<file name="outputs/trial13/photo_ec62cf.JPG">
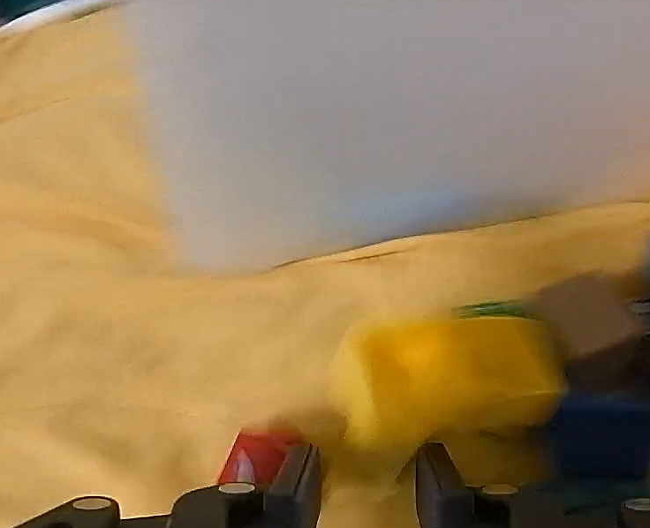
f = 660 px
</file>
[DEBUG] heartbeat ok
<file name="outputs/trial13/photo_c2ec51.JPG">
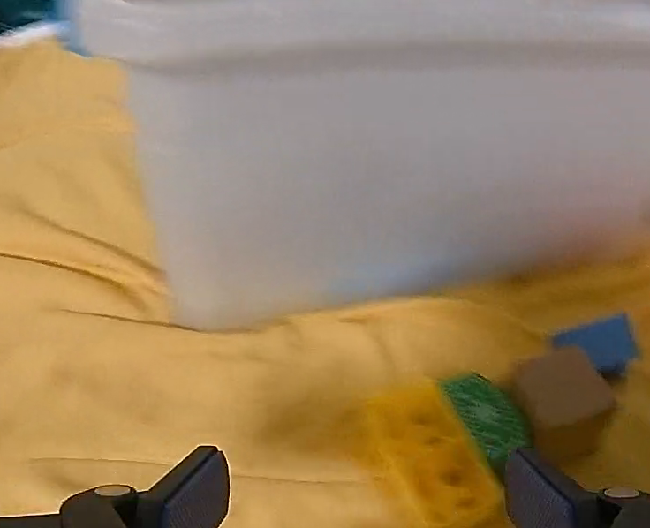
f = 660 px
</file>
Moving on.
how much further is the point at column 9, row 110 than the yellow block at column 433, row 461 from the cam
16.5 cm.
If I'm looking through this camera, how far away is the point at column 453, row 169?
22.7 cm.
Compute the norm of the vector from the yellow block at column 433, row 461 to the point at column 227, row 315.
10.2 cm.
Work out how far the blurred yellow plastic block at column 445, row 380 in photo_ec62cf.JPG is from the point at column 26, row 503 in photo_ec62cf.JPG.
13.0 cm.
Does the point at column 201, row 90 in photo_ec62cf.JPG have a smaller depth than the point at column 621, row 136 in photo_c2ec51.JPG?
Yes.
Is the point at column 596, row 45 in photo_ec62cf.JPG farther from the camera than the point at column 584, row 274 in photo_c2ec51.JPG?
No.
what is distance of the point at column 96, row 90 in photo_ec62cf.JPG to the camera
35.3 cm.
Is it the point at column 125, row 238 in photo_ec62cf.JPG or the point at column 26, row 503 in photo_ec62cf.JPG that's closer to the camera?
The point at column 26, row 503 in photo_ec62cf.JPG.
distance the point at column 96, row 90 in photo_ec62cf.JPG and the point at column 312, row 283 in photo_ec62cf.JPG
19.4 cm.
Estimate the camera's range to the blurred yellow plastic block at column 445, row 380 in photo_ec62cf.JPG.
16.7 cm.
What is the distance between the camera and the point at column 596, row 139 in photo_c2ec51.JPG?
23.2 cm.
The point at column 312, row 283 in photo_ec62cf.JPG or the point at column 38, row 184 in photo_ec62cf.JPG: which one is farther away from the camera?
The point at column 38, row 184 in photo_ec62cf.JPG.
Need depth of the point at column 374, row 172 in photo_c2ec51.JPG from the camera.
22.0 cm.
